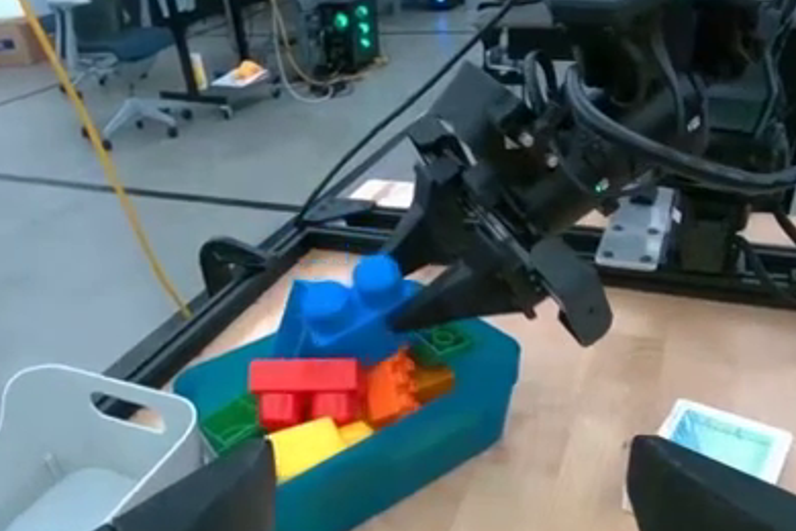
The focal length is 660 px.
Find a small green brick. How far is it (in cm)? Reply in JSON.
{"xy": [443, 344], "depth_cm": 42.4}
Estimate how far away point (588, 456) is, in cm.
40.6
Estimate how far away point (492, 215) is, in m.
0.349
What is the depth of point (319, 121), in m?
3.952
